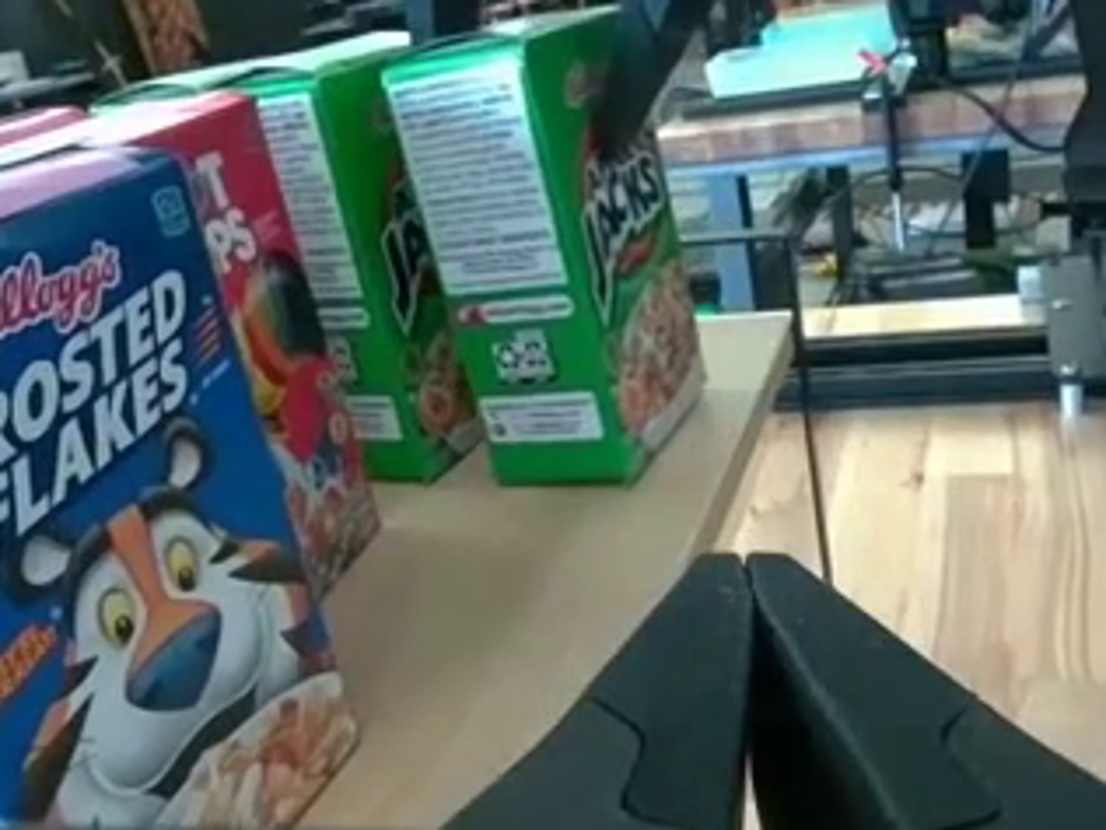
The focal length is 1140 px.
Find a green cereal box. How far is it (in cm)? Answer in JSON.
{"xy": [547, 211], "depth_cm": 28.5}
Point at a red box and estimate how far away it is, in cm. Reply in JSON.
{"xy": [204, 127], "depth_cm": 25.2}
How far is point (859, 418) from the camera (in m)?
0.684
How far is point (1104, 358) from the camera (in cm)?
64.5
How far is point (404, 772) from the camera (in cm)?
22.1
